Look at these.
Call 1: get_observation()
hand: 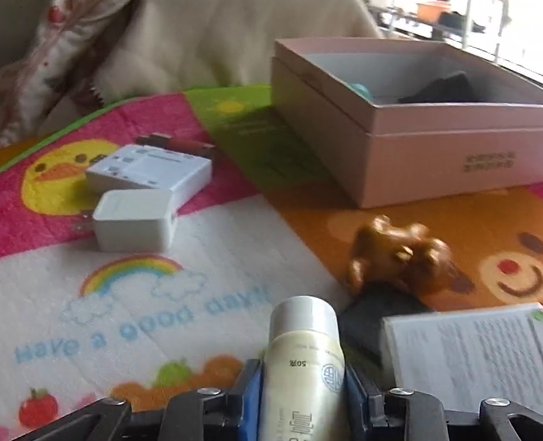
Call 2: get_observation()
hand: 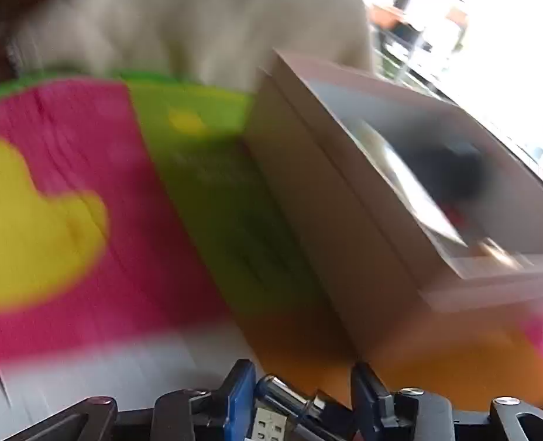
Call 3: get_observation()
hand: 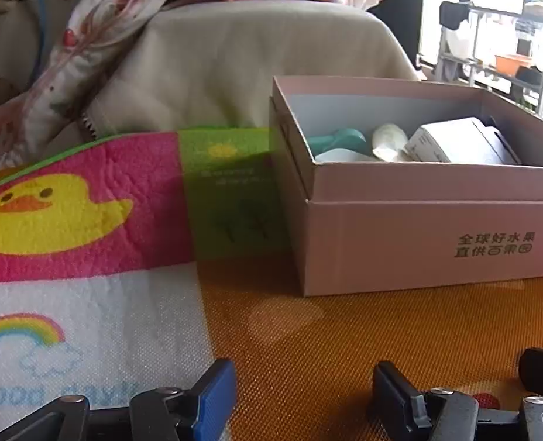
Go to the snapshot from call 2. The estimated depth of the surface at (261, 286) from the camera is 209 mm.
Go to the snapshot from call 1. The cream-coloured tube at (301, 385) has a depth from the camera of 114 mm.
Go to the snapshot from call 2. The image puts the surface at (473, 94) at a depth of 2229 mm.
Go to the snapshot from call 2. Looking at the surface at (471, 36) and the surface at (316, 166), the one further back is the surface at (471, 36).
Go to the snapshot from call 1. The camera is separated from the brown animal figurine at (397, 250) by 193 mm.
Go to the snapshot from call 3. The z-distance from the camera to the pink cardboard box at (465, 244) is 199 mm.
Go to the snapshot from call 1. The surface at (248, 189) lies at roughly 290 mm from the camera.
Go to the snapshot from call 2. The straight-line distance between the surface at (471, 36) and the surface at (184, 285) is 2467 mm.
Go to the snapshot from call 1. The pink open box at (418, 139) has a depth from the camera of 249 mm.
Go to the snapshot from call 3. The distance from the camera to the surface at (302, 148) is 199 mm.
